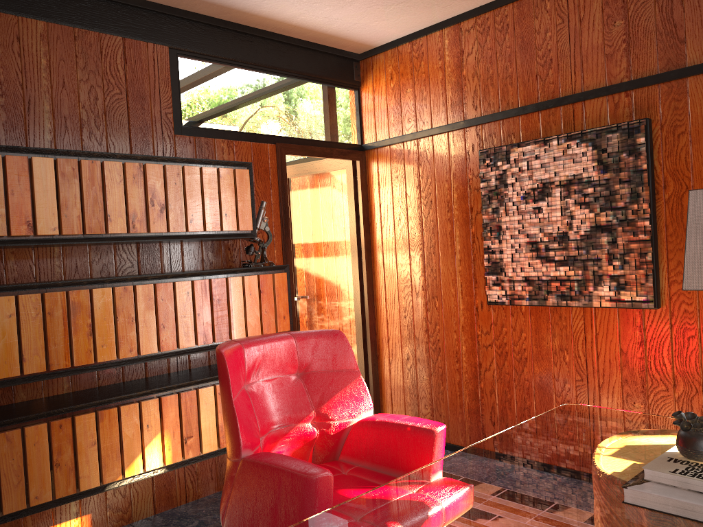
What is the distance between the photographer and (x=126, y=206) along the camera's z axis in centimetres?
268

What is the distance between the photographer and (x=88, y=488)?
2.52 metres

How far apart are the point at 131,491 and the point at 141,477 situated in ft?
1.13

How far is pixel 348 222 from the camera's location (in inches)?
165

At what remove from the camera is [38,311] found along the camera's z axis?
240cm

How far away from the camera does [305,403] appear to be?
90.3 inches

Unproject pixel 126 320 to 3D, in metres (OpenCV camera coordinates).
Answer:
(-0.98, 0.25, 2.64)

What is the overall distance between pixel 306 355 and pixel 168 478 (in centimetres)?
130

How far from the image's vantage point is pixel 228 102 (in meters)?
3.43

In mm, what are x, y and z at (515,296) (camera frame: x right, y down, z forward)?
(884, 180, 3286)

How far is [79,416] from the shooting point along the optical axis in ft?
8.20

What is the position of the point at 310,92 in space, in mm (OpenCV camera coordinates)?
(-258, -1083, 3850)

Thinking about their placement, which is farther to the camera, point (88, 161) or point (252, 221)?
point (252, 221)

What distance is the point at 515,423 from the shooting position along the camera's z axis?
340 cm

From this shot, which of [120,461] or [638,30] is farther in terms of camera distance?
[638,30]

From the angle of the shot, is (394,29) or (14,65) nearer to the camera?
(14,65)

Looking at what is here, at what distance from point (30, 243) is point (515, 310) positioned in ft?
7.87

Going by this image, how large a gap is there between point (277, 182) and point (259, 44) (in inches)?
31.8

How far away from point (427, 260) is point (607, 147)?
129 cm

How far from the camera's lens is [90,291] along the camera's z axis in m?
2.57

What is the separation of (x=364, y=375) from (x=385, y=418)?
2.01m

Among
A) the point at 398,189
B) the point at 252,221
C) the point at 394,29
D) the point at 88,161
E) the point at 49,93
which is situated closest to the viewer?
the point at 88,161

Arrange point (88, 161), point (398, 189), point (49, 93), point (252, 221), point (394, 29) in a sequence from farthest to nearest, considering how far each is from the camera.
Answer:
point (398, 189)
point (394, 29)
point (252, 221)
point (49, 93)
point (88, 161)
